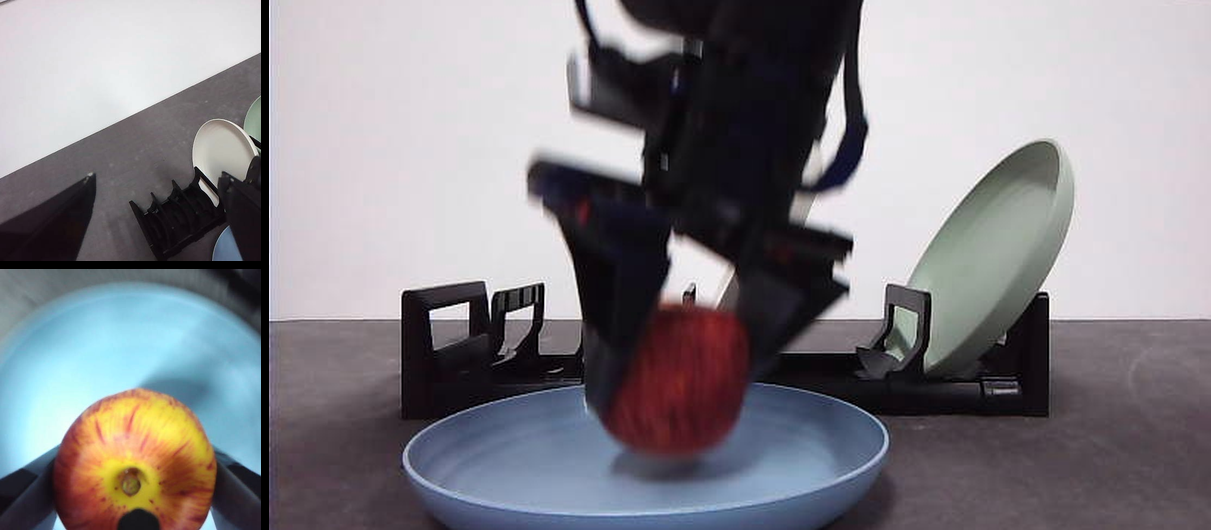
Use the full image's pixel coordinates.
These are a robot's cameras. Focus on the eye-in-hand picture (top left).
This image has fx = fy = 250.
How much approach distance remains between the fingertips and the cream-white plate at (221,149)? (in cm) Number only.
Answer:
38.1
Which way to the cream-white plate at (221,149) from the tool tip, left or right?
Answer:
right
